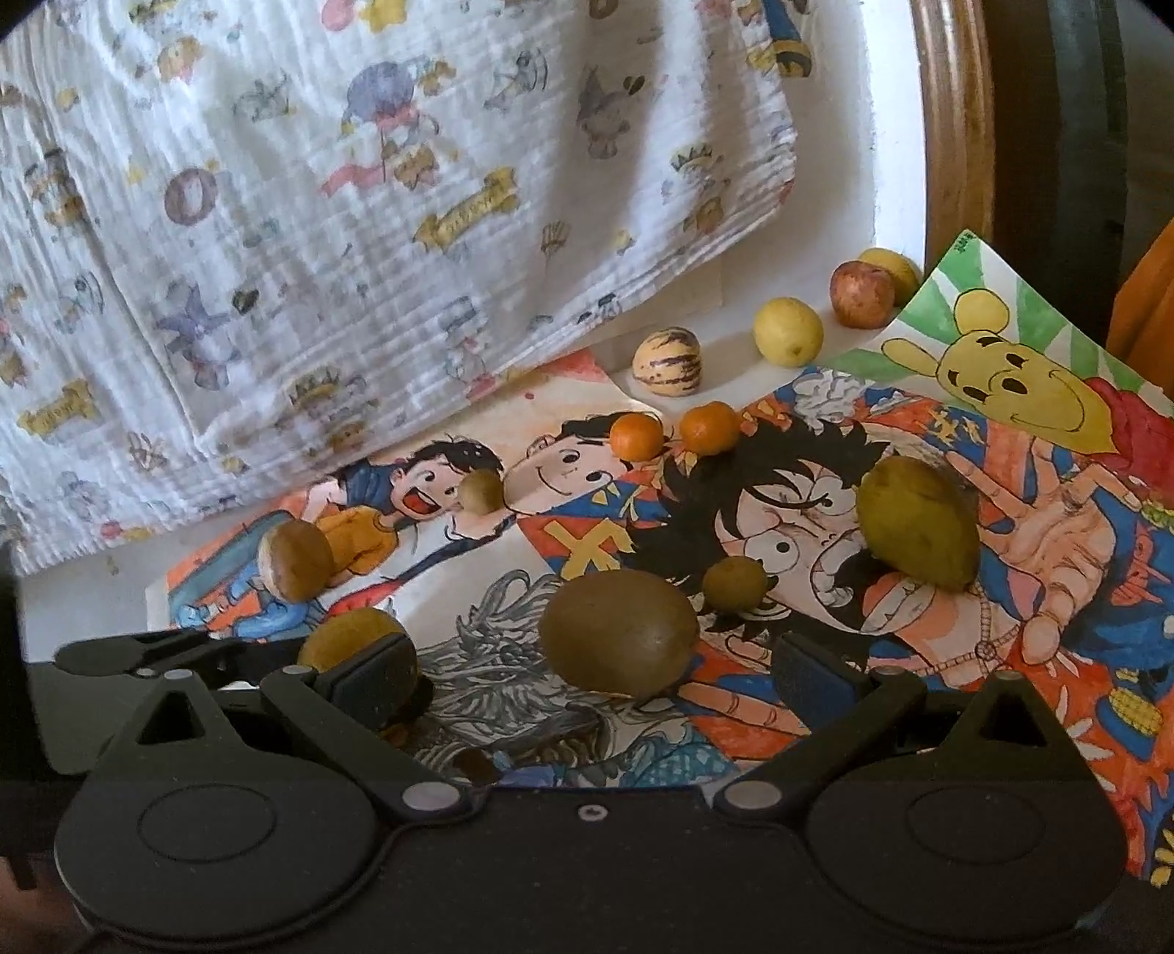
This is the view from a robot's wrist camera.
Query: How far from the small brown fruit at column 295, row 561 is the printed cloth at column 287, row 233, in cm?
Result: ~19.3 cm.
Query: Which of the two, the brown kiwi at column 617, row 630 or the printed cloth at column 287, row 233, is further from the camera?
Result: The printed cloth.
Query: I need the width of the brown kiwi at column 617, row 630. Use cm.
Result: ~6.2 cm.
